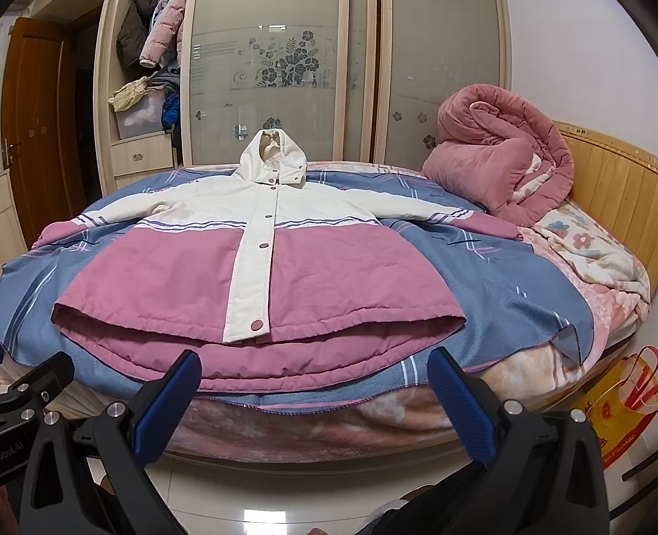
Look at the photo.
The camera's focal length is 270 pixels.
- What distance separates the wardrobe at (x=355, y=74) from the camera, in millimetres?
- I'd estimate 1109 millimetres.
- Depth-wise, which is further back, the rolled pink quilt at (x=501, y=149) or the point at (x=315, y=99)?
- That would be the point at (x=315, y=99).
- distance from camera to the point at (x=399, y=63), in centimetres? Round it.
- I'd estimate 106 centimetres.
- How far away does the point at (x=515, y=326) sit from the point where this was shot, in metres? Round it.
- About 0.33 metres from the camera.
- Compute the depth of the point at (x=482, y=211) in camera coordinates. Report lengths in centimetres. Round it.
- It's about 75 centimetres away.
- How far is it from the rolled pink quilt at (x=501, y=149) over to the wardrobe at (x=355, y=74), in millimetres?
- roughly 797 millimetres
